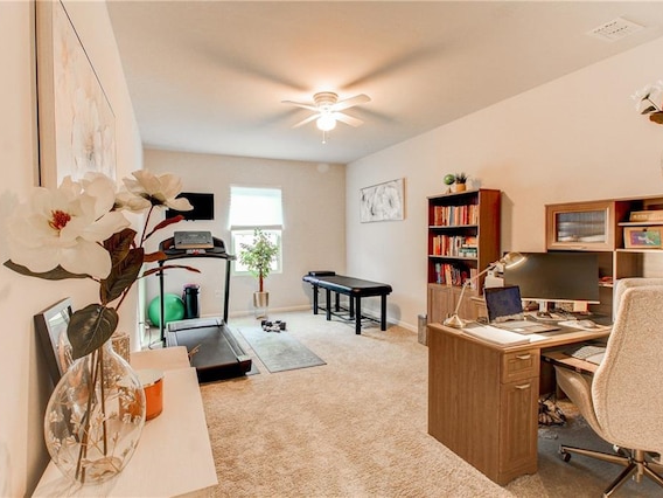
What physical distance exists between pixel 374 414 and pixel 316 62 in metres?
2.74

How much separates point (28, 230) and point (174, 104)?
11.6 ft

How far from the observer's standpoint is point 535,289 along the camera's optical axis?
2747 mm

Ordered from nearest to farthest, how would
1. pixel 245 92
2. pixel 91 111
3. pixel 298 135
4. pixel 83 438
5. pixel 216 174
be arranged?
pixel 83 438
pixel 91 111
pixel 245 92
pixel 298 135
pixel 216 174

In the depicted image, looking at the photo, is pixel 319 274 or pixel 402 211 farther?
pixel 319 274

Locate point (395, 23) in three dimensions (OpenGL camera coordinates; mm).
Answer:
(406, 1448, -2273)

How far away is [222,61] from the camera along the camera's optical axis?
107 inches

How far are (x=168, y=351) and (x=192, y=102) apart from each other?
2.63 meters

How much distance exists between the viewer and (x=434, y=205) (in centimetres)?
436

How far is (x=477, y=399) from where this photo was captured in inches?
79.4

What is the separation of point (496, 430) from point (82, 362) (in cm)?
197

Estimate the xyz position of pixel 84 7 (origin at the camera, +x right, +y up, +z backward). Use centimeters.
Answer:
(-111, 108, -153)

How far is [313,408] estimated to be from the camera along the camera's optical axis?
2751 millimetres

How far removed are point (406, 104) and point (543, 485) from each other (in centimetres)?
327

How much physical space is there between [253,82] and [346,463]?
301 cm

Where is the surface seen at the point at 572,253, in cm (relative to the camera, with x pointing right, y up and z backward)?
(185, -3, -276)

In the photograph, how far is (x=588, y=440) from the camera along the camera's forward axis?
2399 millimetres

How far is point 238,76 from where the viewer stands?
296cm

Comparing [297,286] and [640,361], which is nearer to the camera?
[640,361]

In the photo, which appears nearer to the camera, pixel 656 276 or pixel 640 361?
pixel 640 361

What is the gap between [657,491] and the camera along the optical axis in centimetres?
191

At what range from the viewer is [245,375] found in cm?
336

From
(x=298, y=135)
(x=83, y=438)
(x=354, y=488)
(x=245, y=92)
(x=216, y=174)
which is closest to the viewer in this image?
(x=83, y=438)
